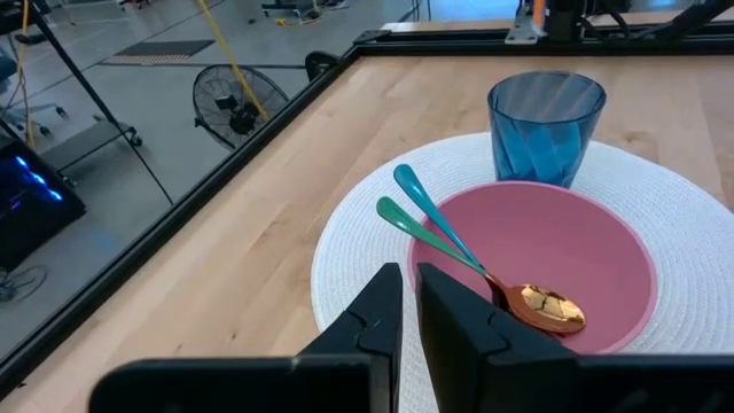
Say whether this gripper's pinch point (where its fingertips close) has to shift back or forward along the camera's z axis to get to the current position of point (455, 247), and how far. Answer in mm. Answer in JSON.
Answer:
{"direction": "forward", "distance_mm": 175}

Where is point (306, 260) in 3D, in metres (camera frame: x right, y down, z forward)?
(-0.063, 0.050, 0.372)

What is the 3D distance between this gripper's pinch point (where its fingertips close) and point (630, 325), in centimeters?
16.8

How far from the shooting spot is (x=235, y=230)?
428 mm

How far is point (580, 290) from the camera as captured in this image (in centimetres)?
26.7

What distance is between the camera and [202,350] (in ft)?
1.046

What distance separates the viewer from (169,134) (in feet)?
9.128

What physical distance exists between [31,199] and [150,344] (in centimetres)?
245.2

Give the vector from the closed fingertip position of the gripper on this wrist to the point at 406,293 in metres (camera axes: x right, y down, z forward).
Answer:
(0.021, 0.052, 0.211)

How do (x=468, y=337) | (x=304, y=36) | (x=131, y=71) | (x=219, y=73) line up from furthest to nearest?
(x=131, y=71), (x=304, y=36), (x=219, y=73), (x=468, y=337)

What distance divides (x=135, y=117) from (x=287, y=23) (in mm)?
2068

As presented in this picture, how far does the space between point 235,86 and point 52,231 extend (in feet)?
4.838

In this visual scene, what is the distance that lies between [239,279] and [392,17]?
3.881 metres

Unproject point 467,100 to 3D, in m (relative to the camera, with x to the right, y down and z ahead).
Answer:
(0.142, -0.161, 0.541)

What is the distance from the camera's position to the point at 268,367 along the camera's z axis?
0.035m

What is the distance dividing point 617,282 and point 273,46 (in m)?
4.081

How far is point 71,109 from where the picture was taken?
3393mm

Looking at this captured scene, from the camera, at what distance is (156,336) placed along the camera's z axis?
0.338 meters

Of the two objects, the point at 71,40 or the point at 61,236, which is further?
the point at 71,40

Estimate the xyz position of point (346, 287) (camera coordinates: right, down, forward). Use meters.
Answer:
(-0.021, 0.069, 0.336)

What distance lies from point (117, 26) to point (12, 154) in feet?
13.148

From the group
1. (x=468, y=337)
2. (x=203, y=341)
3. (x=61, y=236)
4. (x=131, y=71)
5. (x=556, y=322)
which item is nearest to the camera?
(x=468, y=337)

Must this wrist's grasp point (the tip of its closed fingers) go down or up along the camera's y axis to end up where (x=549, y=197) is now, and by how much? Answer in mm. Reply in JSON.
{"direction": "up", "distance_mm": 29}

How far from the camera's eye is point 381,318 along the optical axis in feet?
0.234

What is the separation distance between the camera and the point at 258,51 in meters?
3.764

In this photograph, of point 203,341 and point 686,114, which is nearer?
point 203,341
